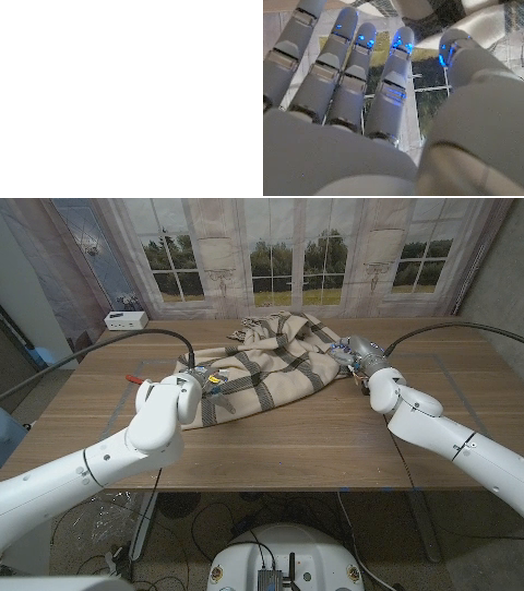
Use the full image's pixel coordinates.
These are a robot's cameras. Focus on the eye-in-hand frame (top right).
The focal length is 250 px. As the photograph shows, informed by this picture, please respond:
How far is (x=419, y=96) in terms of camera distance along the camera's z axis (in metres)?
0.552

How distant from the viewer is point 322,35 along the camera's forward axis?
0.497 metres

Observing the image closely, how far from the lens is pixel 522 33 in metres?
0.592

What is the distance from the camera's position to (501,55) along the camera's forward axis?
1.912 feet

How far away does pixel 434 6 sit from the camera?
14.92 inches

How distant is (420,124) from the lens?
0.553m
